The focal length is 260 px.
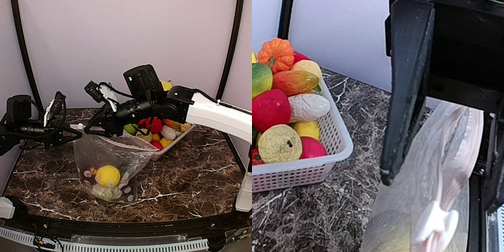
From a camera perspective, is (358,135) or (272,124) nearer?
(272,124)

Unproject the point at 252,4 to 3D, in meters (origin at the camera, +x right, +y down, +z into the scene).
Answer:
(-0.394, -0.368, 0.669)

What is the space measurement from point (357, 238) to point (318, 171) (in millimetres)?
129

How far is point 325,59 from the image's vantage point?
906 mm

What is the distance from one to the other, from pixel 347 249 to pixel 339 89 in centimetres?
49.3

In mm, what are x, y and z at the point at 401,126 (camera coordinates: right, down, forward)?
(9, 0, 93)

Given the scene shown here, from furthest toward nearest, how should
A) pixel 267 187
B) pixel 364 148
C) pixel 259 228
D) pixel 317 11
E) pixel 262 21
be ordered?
pixel 317 11
pixel 262 21
pixel 364 148
pixel 267 187
pixel 259 228

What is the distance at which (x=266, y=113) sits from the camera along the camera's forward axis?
15.32 inches

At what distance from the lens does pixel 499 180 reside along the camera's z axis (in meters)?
0.081

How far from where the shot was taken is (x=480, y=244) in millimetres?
435

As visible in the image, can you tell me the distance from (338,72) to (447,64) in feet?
2.674

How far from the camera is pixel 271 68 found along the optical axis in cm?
47.8

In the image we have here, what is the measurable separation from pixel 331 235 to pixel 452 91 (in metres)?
0.343

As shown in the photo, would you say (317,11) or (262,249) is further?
(317,11)

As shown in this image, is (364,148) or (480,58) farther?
(364,148)

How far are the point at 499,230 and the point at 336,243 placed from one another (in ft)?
1.098

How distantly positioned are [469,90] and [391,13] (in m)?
0.064

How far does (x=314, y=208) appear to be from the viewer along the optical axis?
1.407 feet

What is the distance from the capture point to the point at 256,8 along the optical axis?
0.695 meters

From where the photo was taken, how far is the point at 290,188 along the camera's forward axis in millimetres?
448

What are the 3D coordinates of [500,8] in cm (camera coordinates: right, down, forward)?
(5.7, -5.7, 10.3)

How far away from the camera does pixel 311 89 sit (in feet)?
1.592

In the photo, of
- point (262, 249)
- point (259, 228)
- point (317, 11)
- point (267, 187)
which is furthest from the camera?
point (317, 11)
